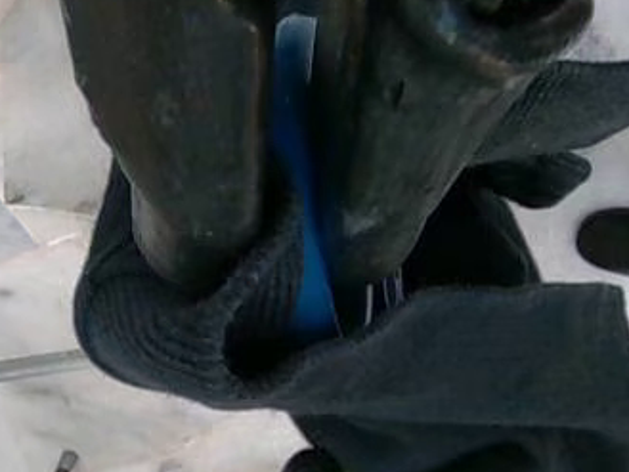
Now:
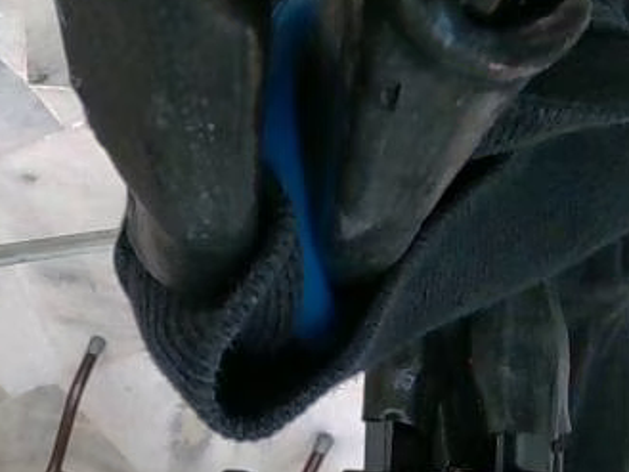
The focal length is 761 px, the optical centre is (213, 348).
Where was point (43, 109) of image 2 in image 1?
[19, 228]
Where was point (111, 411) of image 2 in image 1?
out of view
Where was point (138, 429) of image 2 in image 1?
out of view
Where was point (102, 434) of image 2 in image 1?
out of view
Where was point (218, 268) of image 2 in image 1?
on the gripper
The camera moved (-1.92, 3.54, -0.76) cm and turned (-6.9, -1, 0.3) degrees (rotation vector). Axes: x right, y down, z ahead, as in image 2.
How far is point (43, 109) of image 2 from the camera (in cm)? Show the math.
Match in image 1: (19, 228)
Lens distortion: small
Without the rotation = (19, 228) rotated by (6.9, 1, -0.3) degrees = (27, 134)
Shift in y = 134 − 109 = 25 px
Pixels from centre = 134 − 348 = -214 px
Depth = (focal length × move down − pixels from centre × move ahead) ÷ shift = (761 × 3.54 − (-214) × (-0.76)) ÷ 25 = (2693.94 − 162.64) ÷ 25 = 2531.3 ÷ 25 = 101.3 cm
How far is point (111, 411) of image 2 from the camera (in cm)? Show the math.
Match in image 1: out of view, so can't triangulate
Depth ≈ 127.2 cm
